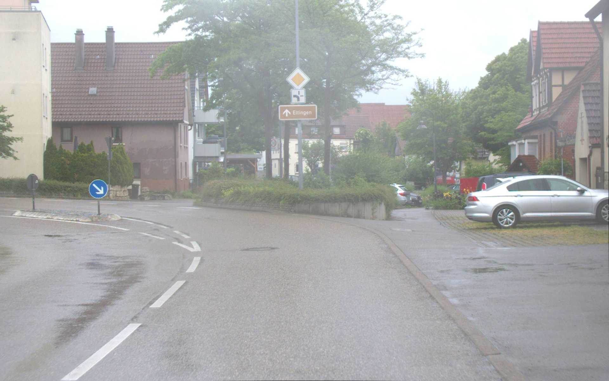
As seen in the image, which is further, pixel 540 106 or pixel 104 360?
pixel 540 106

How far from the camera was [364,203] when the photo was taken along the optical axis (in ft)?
119

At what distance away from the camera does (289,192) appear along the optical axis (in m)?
37.1

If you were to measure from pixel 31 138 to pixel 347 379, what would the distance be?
5345 centimetres

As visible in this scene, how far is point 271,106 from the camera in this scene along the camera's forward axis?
44962 millimetres

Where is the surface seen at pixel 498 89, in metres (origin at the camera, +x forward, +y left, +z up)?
(77.74, -14.03, 6.90)

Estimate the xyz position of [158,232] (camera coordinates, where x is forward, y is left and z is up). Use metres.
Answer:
(27.79, 3.67, -1.16)

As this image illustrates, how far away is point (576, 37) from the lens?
53.9 meters

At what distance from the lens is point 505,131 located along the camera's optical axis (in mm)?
76799

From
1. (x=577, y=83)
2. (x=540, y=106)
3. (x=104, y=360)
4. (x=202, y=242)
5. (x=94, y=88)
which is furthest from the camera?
(x=94, y=88)

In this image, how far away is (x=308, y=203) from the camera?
3572 centimetres

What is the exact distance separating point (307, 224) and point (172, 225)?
410 centimetres

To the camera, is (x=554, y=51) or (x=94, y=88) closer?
(x=554, y=51)

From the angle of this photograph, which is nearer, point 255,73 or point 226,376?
point 226,376

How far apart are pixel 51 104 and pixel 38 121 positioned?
3.82 ft

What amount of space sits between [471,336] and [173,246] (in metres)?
13.7

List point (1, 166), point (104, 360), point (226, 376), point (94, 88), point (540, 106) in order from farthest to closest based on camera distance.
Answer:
point (94, 88), point (540, 106), point (1, 166), point (104, 360), point (226, 376)

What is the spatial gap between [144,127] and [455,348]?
6392 centimetres

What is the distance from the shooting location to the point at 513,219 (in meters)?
29.9

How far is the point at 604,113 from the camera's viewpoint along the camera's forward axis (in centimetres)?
4067

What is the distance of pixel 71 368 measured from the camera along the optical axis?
339 inches

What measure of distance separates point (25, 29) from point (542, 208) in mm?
37447

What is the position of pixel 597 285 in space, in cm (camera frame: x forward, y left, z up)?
(1356, -368, -122)
